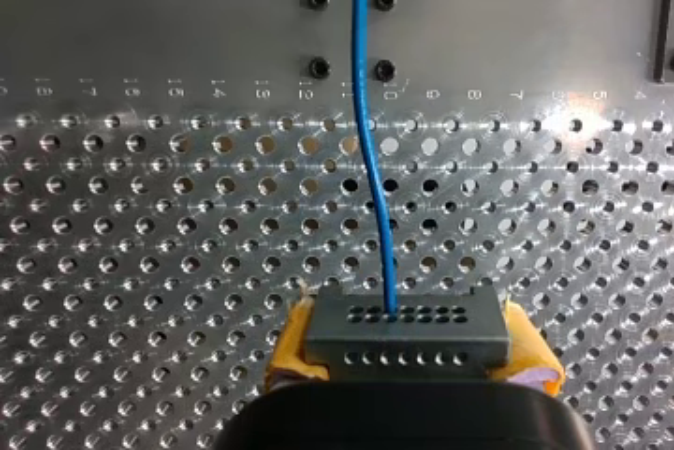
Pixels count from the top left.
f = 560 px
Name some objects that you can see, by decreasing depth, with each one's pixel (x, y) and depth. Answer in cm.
black bolt: [384, 72]; 26.4 cm
black bolt: [319, 68]; 26.2 cm

